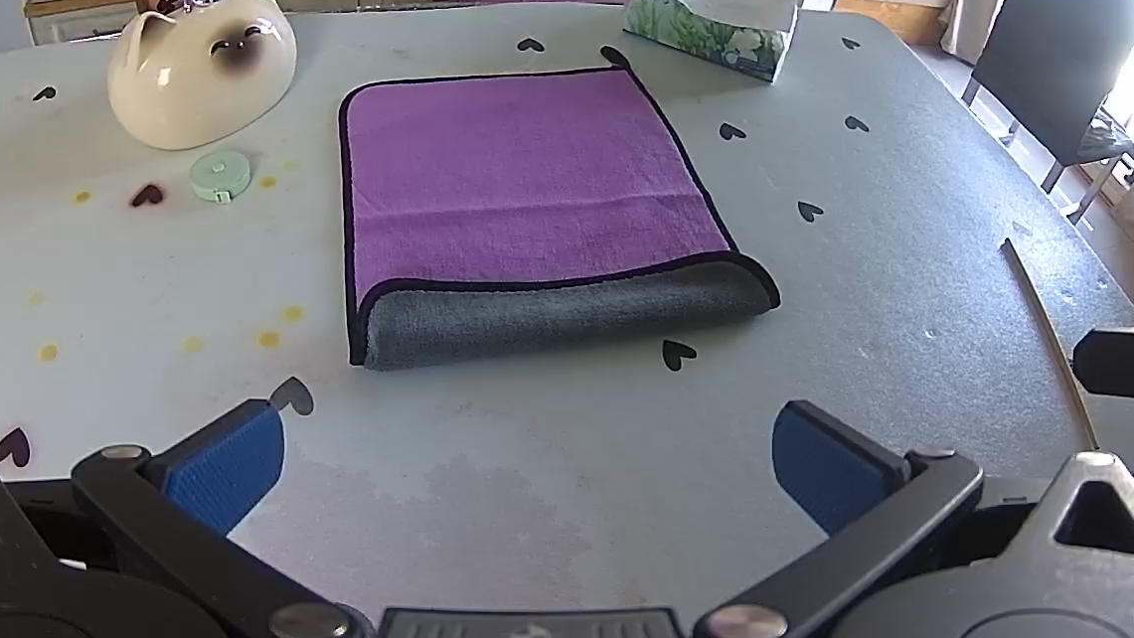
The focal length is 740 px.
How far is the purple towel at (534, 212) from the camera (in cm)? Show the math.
Real size ≈ 29.1 cm
Endpoints: (345, 227), (709, 199)
Size in the image = √((709 − 345)² + (227 − 199)²) = 365 px
Depth = focal length × real size ÷ size in the image = 740 × 29.1 ÷ 365 = 59.0 cm
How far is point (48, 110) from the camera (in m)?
0.600
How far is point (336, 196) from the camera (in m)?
0.561
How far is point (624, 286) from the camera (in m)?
0.507
